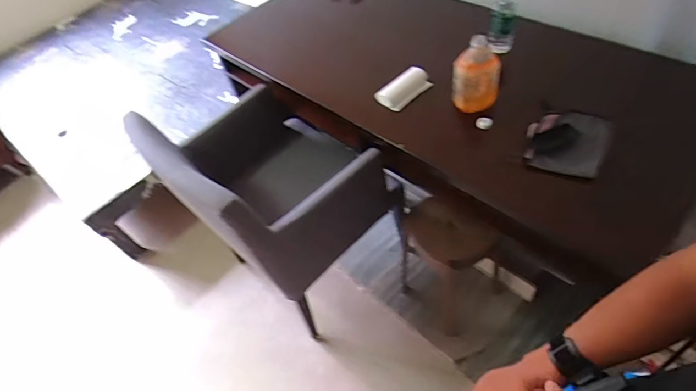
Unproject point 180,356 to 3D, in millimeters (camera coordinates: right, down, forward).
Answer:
(-656, 630, 1632)

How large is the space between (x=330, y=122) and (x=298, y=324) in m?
0.798

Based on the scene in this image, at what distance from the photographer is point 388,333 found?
1553mm

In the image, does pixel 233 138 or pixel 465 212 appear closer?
pixel 465 212

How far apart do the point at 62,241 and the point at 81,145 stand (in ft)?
1.681

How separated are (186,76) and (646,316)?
236.9 cm

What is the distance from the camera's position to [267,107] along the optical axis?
1.624 metres

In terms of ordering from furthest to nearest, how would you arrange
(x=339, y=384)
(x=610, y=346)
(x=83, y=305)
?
1. (x=83, y=305)
2. (x=339, y=384)
3. (x=610, y=346)

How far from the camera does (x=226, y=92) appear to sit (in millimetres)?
2082

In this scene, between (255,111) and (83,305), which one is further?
(83,305)

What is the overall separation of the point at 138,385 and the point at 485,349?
4.289 ft

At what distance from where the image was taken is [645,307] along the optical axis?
0.447 metres

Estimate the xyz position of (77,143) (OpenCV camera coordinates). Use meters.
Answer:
(-1.355, -0.263, 2.095)

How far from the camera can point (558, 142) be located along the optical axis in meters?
0.988

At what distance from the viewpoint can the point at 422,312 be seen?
62.17 inches

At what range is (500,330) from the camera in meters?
1.534

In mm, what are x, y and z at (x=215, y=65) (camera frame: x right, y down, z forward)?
(-746, -733, 2346)

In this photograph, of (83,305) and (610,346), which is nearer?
(610,346)

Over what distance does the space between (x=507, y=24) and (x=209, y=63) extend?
172.9cm

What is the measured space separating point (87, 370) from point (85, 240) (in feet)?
1.804

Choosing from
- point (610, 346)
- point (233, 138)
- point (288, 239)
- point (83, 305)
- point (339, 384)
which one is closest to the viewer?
point (610, 346)

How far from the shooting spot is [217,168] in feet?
5.479

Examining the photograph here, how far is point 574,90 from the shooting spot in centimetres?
126.2
